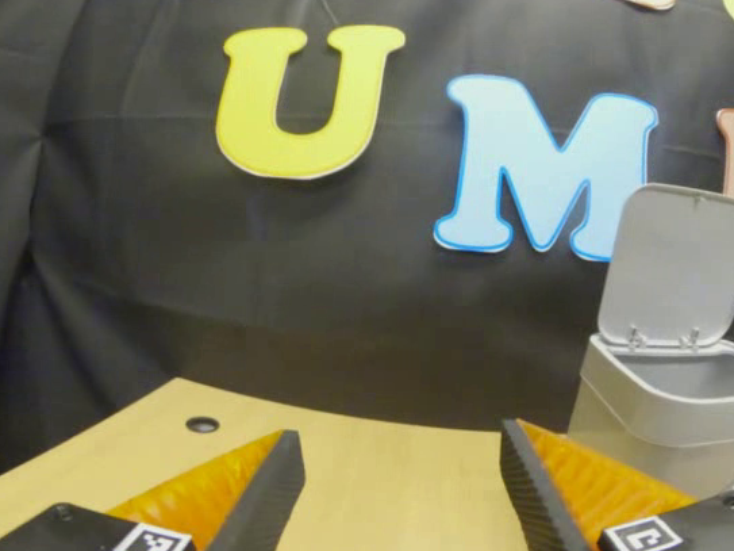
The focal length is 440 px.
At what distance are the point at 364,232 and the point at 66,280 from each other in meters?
0.709

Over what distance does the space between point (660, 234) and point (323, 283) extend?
1.766 ft

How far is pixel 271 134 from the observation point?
0.723m

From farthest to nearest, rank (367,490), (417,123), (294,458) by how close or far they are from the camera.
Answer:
(417,123) > (367,490) > (294,458)

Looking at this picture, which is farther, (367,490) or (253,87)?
(253,87)

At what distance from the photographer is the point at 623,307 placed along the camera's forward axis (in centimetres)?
46.3

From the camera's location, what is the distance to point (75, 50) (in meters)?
0.756

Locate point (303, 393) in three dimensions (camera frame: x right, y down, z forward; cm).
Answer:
(-12.3, 25.7, 79.9)

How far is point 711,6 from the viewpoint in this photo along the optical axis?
1.720 ft

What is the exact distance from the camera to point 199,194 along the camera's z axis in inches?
29.81

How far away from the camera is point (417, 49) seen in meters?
0.678

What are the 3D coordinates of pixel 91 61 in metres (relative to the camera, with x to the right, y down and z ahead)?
(-0.673, -0.553, 0.755)

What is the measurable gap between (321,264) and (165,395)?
426 millimetres

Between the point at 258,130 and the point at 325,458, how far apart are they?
64.2 centimetres

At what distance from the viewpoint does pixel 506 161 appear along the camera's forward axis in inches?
26.20

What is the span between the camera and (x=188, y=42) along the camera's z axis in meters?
0.727

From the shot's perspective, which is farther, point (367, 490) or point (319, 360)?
point (319, 360)

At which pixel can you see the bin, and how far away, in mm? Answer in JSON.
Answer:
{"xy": [681, 400], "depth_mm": 269}

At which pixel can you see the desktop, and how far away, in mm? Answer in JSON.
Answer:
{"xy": [398, 542], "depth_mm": 434}
